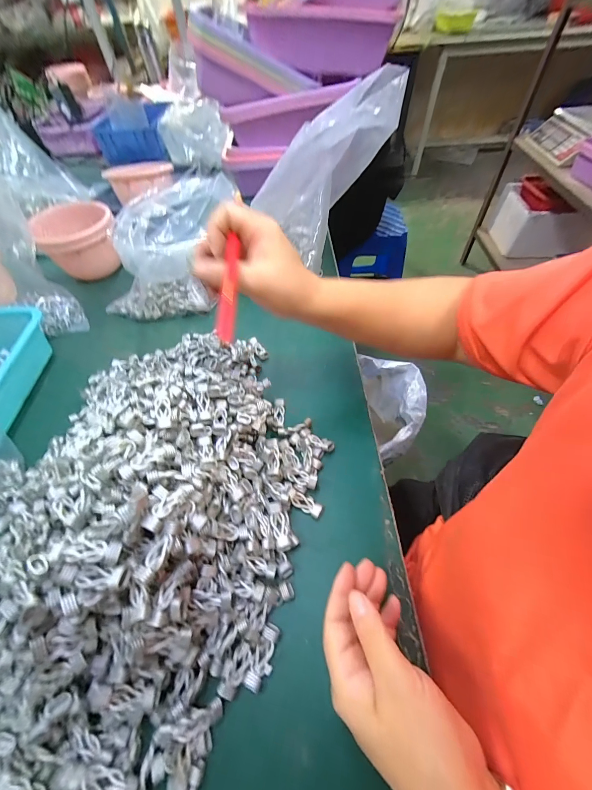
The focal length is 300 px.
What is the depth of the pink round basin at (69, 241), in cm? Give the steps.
Endpoints: (28, 226), (113, 226)
Real size ≈ 16.9 cm
Size in the image = 113 − 28 = 85 px
Distance from the camera = focal length × real size ÷ size in the image = 300 × 16.9 ÷ 85 = 59.6 cm
